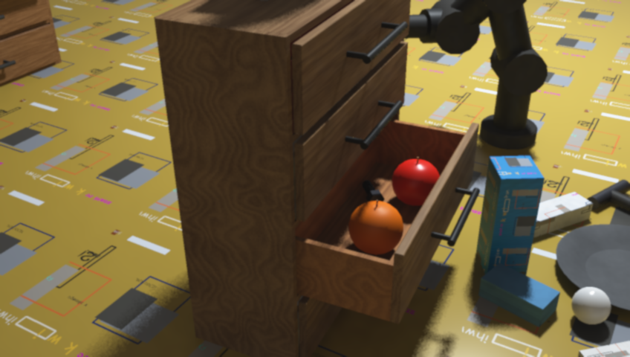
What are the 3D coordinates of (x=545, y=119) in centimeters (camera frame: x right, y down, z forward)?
(57.4, -14.7, 168.8)

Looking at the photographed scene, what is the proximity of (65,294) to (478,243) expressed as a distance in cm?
71.2

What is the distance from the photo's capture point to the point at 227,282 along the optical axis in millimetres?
946

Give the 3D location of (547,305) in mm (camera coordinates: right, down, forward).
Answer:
(356, 194, 1039)

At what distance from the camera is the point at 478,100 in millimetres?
1793

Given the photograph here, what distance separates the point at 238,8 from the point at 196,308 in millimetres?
445

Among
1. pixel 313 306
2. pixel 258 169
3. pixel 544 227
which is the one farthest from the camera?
pixel 544 227

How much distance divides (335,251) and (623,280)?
22.54 inches

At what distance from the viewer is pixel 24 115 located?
173.2cm

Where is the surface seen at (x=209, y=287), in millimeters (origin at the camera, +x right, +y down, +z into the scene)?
(-151, 155, 968)

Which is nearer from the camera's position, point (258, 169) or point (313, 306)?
point (258, 169)

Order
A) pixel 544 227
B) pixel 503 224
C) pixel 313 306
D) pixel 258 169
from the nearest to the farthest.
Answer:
1. pixel 258 169
2. pixel 313 306
3. pixel 503 224
4. pixel 544 227

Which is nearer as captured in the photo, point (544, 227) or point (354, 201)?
point (354, 201)

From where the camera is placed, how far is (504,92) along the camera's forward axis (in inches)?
59.89

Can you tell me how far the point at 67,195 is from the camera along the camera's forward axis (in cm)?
139.7

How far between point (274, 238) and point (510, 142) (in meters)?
0.849

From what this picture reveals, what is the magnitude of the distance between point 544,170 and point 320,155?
78.5cm

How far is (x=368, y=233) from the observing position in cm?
95.0

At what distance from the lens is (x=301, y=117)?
780 millimetres

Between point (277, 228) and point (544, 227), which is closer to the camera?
point (277, 228)

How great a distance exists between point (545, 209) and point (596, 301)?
10.98 inches

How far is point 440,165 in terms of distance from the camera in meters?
1.178

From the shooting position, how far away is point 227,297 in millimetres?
961
